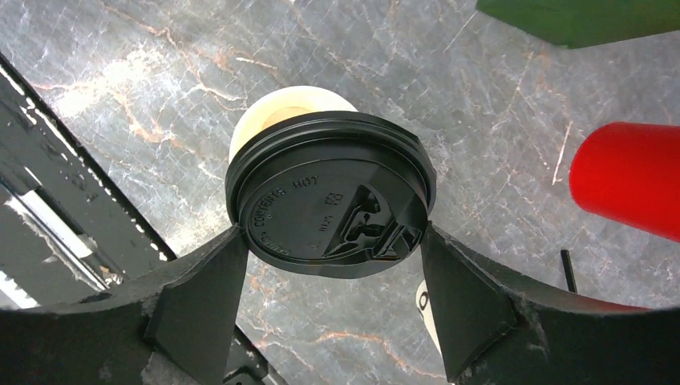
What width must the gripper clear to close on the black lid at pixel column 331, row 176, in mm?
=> about 83 millimeters
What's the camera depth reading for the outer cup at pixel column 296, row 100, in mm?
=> about 201 millimeters
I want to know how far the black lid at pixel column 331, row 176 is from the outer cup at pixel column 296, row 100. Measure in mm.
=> about 92 millimeters
